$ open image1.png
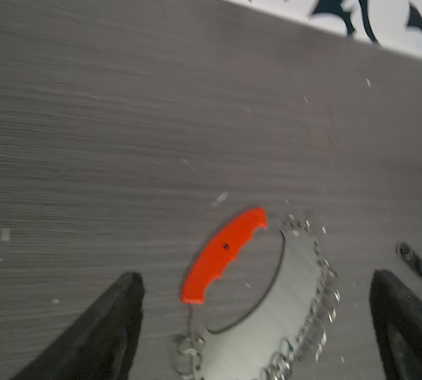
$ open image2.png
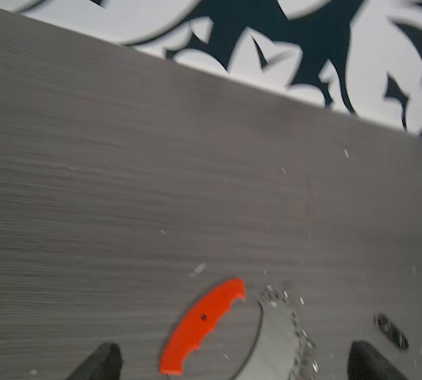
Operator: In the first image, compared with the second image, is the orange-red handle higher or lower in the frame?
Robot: higher
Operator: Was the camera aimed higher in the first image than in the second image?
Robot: no
